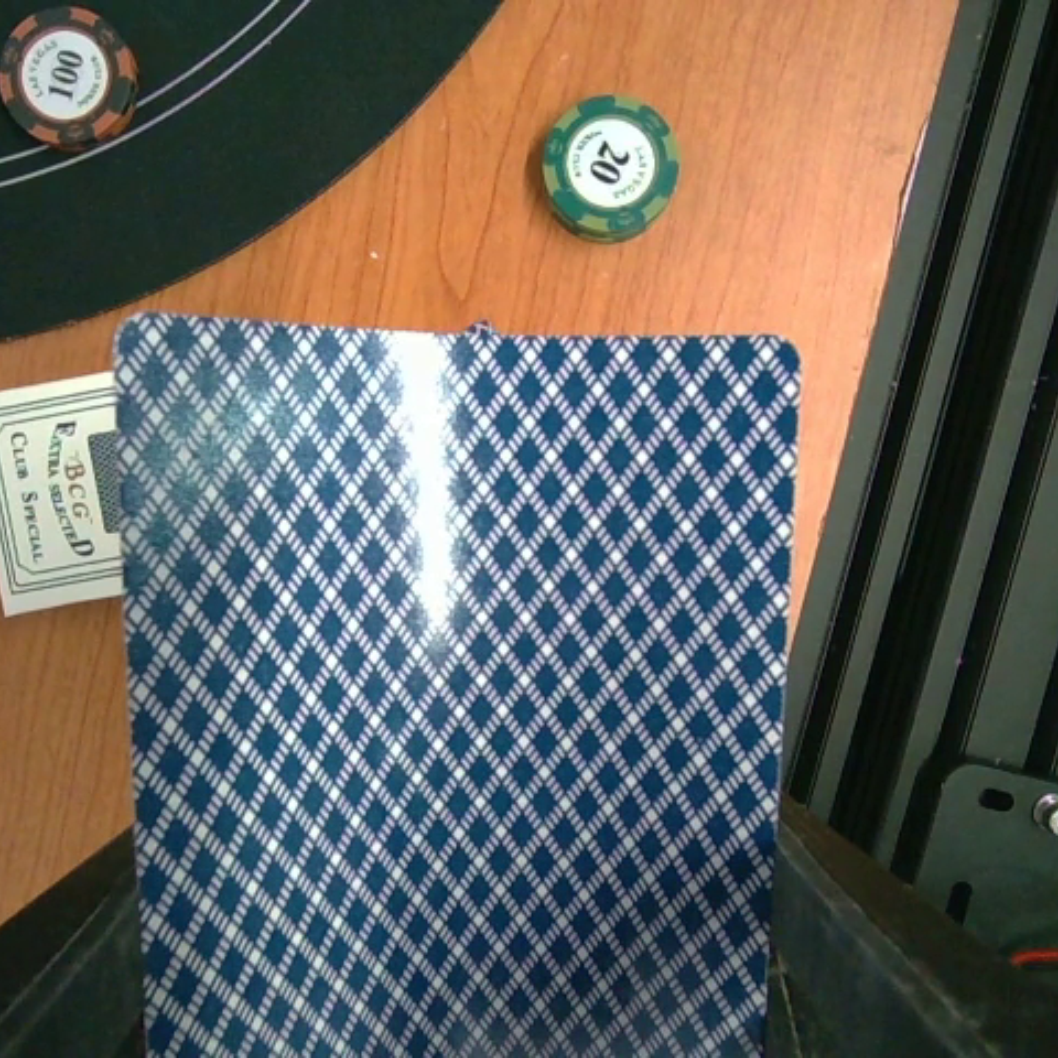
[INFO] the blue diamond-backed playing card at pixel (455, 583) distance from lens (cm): 7
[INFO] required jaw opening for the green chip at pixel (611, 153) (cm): 4
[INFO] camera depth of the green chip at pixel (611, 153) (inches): 10
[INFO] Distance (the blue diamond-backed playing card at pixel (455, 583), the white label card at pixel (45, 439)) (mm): 215
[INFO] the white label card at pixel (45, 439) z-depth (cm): 25
